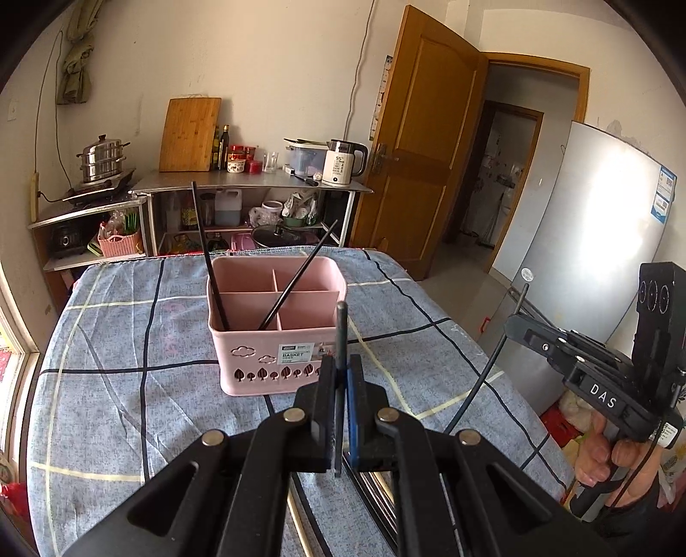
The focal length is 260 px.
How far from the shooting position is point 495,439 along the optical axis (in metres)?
0.287

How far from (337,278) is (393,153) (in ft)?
4.401

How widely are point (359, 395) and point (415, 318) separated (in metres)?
0.428

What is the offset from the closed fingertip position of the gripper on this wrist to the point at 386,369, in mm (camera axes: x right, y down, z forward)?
(69, 75, 243)

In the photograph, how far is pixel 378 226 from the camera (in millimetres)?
1619

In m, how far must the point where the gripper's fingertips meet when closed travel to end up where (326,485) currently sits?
0.188

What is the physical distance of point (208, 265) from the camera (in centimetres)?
23.5

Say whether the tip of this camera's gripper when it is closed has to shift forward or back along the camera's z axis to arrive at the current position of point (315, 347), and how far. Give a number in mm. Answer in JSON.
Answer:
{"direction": "forward", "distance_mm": 151}

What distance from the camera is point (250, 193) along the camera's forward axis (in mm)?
1458

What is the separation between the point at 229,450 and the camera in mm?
63

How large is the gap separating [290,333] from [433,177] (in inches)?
66.05

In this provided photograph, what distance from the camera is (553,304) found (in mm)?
746

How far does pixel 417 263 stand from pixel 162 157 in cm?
190.9

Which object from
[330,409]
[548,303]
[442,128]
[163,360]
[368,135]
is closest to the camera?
[330,409]

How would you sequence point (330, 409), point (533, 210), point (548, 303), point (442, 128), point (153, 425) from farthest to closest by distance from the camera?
point (533, 210) → point (442, 128) → point (548, 303) → point (153, 425) → point (330, 409)

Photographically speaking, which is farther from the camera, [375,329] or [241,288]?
[375,329]

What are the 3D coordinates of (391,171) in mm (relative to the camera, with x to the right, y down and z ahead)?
(309, -726, 1411)

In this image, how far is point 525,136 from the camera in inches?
85.16

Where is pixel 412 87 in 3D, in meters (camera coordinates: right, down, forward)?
(0.411, -1.167, 1.101)

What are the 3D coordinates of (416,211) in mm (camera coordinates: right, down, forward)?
(528, -565, 1676)

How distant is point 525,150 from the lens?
228.8 cm

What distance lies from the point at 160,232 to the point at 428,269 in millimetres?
1946

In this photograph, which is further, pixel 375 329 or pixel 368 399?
pixel 375 329

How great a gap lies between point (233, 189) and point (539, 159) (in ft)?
9.155

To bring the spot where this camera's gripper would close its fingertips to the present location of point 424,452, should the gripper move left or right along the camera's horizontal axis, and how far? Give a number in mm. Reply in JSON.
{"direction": "right", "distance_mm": 24}

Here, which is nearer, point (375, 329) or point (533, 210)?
point (375, 329)

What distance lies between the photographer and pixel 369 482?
0.231 m
